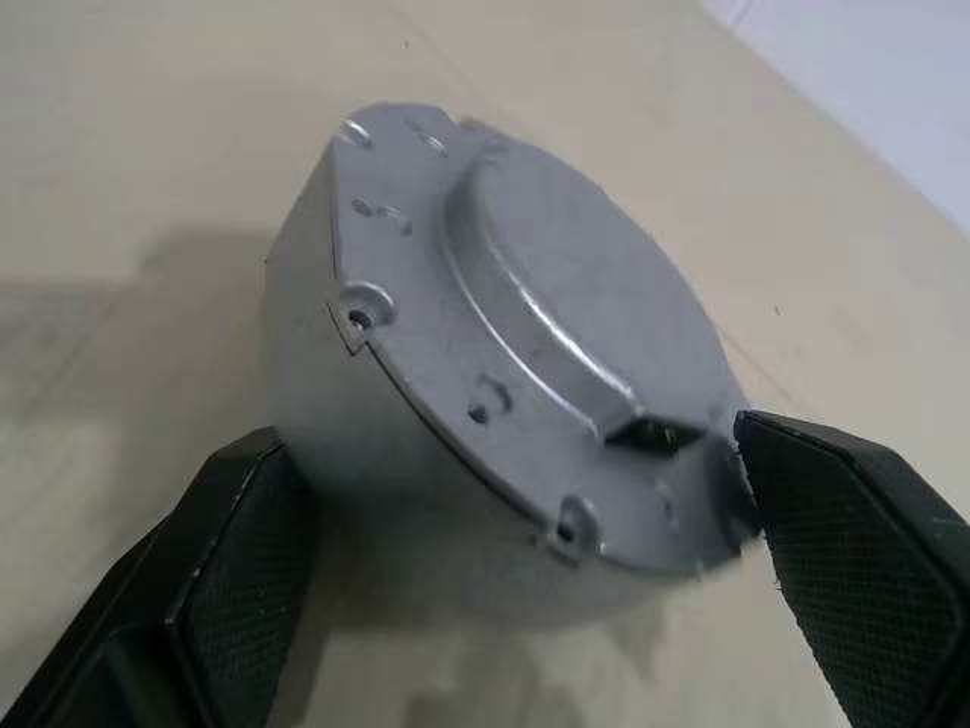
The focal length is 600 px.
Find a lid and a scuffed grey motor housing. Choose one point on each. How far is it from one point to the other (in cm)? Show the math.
Lid: pixel (526, 317), depth ≈ 7.8 cm
Scuffed grey motor housing: pixel (500, 378), depth ≈ 7.4 cm
Offset across the image ≈ 0.9 cm
Depth offset = 7.8 - 7.4 = 0.4 cm
Straight-line distance = √(offset across the image² + depth offset²) = √(0.9² + 0.4²) = 1.0 cm
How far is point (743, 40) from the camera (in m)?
0.457
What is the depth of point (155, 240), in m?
0.119
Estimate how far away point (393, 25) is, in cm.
21.5
